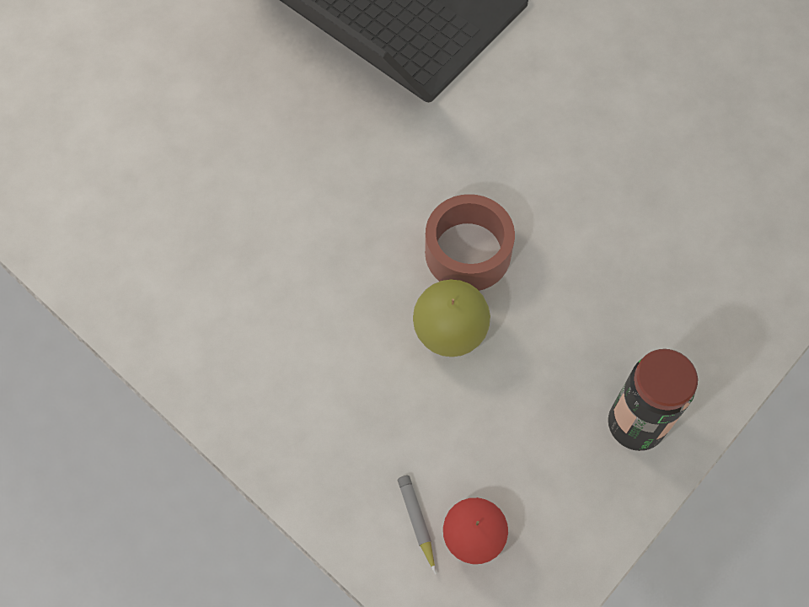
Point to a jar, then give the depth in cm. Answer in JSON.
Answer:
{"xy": [652, 399], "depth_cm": 95.5}

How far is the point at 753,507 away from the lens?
6.080 feet

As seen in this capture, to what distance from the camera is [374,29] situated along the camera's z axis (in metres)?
1.30

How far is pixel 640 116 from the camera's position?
1258mm

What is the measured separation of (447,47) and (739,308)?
1.569 feet

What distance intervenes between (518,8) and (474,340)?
0.48 metres

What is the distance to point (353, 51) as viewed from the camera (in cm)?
129.8

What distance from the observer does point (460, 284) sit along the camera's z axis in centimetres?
109.3

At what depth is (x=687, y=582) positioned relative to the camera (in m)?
1.80

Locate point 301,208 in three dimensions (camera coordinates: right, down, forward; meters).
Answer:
(-0.122, -0.112, 1.211)

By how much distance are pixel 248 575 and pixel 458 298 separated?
941 millimetres

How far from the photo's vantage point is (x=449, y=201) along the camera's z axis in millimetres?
1157

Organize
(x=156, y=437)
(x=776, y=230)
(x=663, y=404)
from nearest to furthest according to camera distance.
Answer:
(x=663, y=404), (x=776, y=230), (x=156, y=437)

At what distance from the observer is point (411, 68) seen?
1.27 m

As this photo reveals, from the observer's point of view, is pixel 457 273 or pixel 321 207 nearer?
pixel 457 273

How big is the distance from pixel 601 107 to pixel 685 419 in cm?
40.4

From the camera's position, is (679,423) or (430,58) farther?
(430,58)

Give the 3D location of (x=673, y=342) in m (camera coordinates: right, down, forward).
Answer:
(0.298, 0.043, 1.137)
